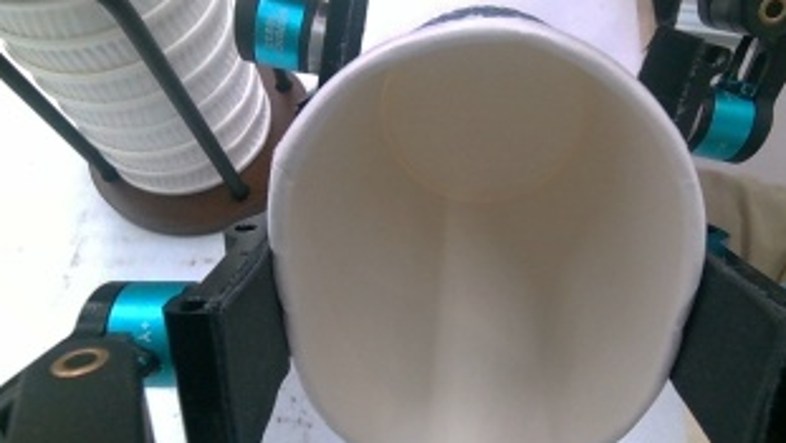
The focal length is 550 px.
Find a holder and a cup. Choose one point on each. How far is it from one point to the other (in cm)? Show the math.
Holder: at (173, 213), depth ≈ 24.2 cm
Cup: at (483, 211), depth ≈ 14.2 cm
Difference across the image ≈ 12.6 cm
Depth difference = 24.2 - 14.2 = 10.0 cm
Straight-line distance = sqrt(difference across the image^2 + depth difference^2) = sqrt(12.6^2 + 10.0^2) = 16.1 cm
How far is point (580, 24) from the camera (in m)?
0.31
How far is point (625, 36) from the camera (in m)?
0.30
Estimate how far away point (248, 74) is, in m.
0.23
